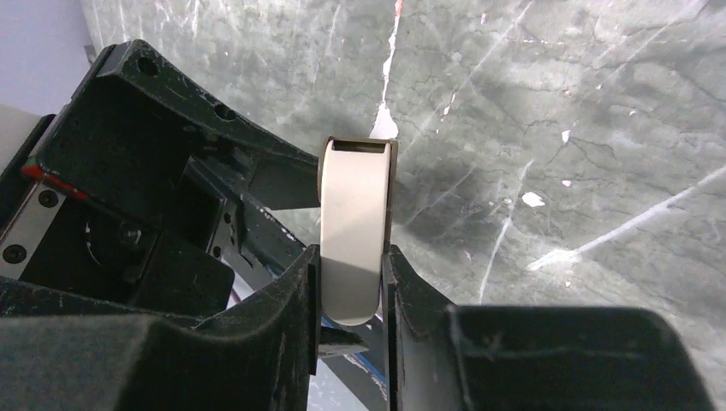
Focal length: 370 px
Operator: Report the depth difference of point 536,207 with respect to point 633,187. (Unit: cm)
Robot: Roughly 2.7 centimetres.
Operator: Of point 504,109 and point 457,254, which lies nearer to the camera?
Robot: Point 504,109.
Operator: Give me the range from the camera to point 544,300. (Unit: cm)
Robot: Roughly 16.3 centimetres.
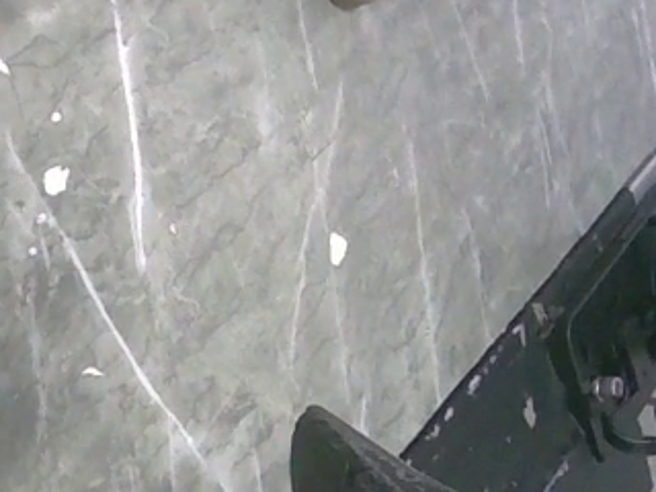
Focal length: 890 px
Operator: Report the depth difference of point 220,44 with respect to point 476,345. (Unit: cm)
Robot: Roughly -9.3 centimetres.
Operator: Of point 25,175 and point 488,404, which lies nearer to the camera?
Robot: Point 25,175.
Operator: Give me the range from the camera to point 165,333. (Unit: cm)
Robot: Roughly 22.6 centimetres.
